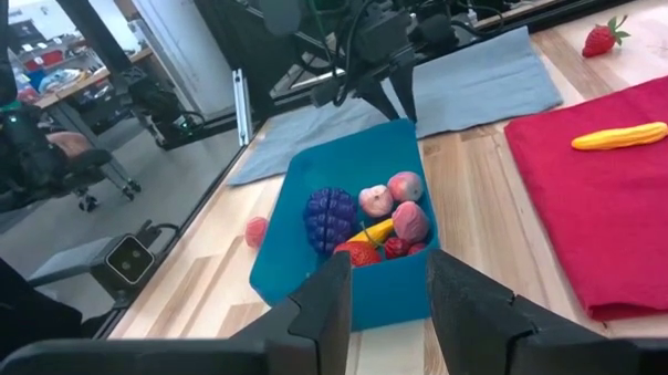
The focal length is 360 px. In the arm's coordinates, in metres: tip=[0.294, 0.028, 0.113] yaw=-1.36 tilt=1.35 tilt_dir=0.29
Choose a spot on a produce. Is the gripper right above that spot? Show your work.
Produce: at (611, 138)
Spot straight below the gripper: below the picture
Error right in the picture ≈ 0.176 m
Error up in the picture ≈ 0.195 m
Picture right, in the arm's axes = (cos(yaw), sin(yaw)) = (cos(-1.36), sin(-1.36)) = (0.209, -0.978)
Picture up, in the arm's axes = (-sin(yaw), cos(yaw)) = (0.978, 0.209)
Move = error right × picture right + error up × picture up = 0.176 × (0.209, -0.978) + 0.195 × (0.978, 0.209) = (0.227, -0.131) m
Target = tip + move = (0.294, 0.028) + (0.227, -0.131) = (0.521, -0.103) m
Length of the move = √(0.227² + (-0.131)²) = 0.262 m
Lined up (within 0.02 m)? 0.262 ≥ 0.02, so no
